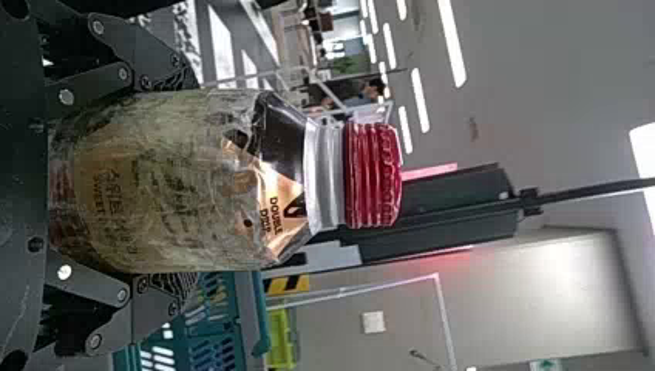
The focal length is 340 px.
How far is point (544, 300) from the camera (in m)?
2.034
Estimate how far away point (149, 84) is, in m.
0.137
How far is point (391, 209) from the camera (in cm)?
12.2
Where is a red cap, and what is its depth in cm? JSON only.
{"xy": [371, 150], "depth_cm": 12.2}
